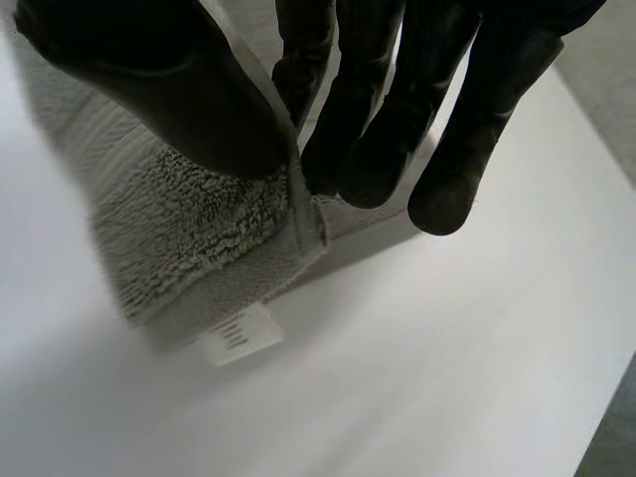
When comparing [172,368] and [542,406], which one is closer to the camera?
[172,368]

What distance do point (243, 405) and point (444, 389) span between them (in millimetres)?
155

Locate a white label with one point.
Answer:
(239,335)

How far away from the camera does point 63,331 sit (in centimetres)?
19.3

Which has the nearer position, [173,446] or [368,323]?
[173,446]

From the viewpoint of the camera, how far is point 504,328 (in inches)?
13.29

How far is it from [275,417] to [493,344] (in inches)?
7.80

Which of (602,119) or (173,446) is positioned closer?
(173,446)

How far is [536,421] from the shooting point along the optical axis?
1.064ft

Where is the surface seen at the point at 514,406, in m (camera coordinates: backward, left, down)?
(-0.317, -0.163, 0.141)

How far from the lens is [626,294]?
0.465 meters

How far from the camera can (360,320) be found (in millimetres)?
273

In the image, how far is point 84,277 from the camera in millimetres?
202

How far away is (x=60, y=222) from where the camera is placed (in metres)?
0.204

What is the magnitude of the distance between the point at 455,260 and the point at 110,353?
26.3 cm

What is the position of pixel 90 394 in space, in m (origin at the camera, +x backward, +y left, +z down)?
(-0.191, 0.110, 0.078)

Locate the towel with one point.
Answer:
(189,239)

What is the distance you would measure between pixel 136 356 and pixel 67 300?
0.147 ft

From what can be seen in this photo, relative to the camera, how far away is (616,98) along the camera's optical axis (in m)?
0.562
